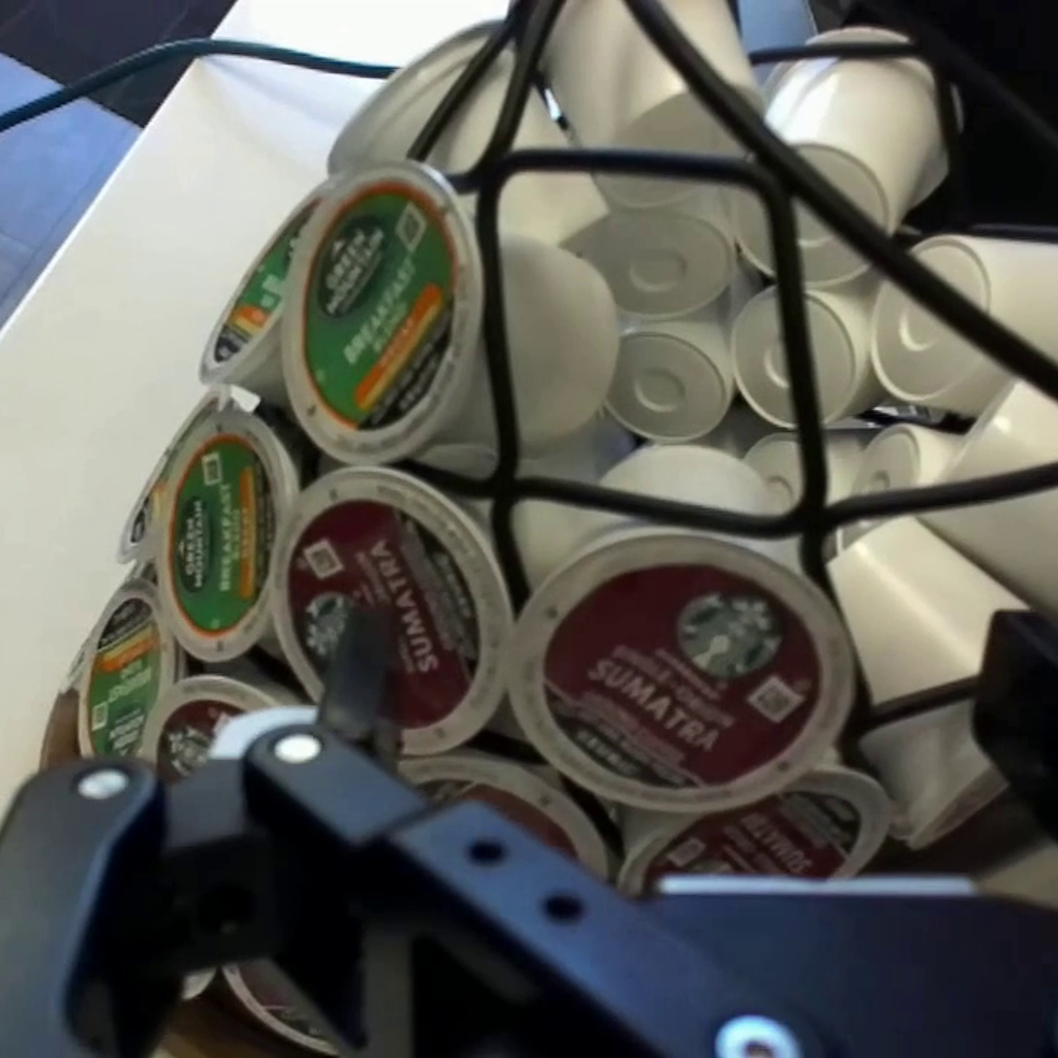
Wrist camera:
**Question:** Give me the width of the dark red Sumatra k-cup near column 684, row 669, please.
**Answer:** 4.9 cm

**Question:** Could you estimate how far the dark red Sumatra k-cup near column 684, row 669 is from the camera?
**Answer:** 15.6 cm

